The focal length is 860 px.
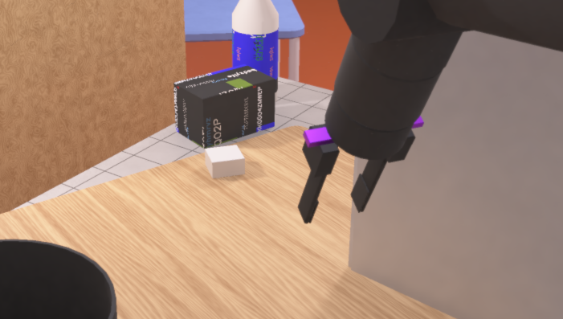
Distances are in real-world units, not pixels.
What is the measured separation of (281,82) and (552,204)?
693mm

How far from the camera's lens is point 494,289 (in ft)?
2.537

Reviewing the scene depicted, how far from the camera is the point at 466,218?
0.767 meters

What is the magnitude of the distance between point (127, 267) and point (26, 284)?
16.0cm

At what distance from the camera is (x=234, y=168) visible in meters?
1.056

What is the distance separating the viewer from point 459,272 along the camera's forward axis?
2.599ft

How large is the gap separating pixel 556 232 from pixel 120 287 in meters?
0.414

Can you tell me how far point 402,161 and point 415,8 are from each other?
1.061 feet

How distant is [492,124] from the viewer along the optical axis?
716mm

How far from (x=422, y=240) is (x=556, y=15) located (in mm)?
444

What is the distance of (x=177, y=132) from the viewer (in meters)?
1.174

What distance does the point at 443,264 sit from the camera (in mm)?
801

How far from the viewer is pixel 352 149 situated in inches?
24.73

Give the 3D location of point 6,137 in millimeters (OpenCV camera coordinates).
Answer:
(-377, -31, 1179)

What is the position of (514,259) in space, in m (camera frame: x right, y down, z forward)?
(0.202, 0.087, 0.748)

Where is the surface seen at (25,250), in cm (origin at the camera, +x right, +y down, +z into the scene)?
(-21.3, 7.6, 71.9)

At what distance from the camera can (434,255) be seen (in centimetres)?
80.5
